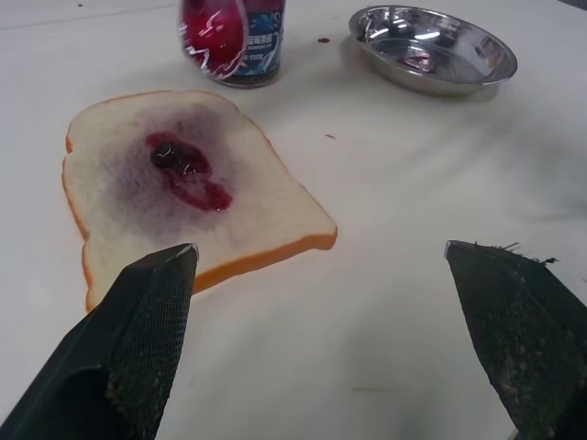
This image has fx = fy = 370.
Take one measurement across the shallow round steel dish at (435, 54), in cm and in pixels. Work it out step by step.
Physical size ≈ 13.8 cm
Edge pixels: (349, 31), (514, 75)
Apparent size = √((514 - 349)² + (75 - 31)²) = 171 px
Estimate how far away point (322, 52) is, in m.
0.318
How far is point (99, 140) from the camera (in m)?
0.189
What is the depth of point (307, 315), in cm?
15.4
